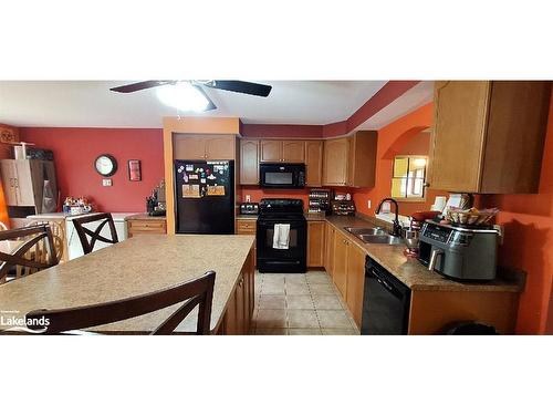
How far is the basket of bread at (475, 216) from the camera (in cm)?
122.8
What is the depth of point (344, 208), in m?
3.68
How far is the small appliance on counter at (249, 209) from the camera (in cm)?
381.4
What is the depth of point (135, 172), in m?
3.96
